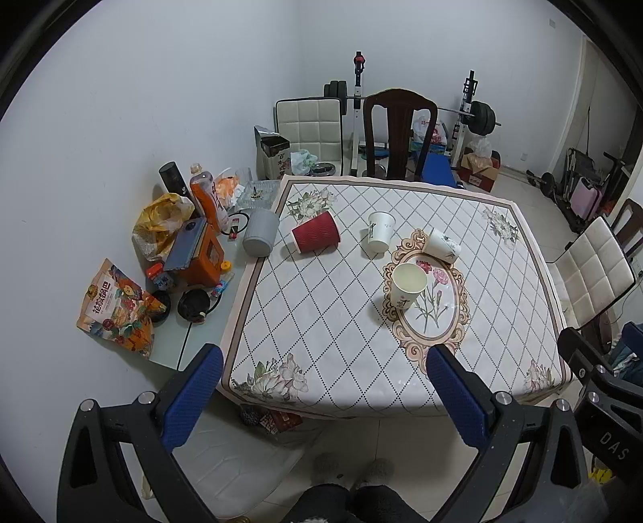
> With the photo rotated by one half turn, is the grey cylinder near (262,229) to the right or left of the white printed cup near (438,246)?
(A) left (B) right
B
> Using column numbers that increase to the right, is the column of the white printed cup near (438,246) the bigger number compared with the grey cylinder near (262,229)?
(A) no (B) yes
B
